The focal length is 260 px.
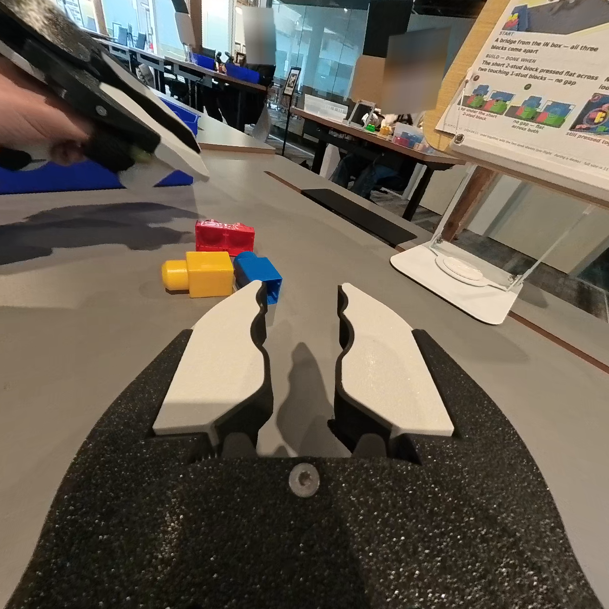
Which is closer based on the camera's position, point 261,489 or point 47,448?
point 261,489

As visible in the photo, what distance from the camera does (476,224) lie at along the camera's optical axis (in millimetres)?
3206

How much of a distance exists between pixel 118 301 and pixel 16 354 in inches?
2.65

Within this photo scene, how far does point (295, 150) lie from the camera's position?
4.617 meters

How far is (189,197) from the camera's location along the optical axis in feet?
1.322

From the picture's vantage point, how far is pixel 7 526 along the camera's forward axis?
0.356ft

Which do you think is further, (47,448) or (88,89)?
(88,89)

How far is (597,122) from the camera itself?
0.275m

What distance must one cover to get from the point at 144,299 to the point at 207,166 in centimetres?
44.0

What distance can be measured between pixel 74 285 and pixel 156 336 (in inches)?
3.63

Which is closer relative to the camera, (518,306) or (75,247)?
(75,247)

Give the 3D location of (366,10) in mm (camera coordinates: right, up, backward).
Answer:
(849, 4042, -3518)

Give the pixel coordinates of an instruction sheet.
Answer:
[543,82]

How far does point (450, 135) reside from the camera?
0.363 meters

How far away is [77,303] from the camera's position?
7.97 inches

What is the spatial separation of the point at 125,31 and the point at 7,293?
23.324 ft

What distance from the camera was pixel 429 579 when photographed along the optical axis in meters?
0.038

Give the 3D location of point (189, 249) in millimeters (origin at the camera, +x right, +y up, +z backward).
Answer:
(-133, 64, -295)
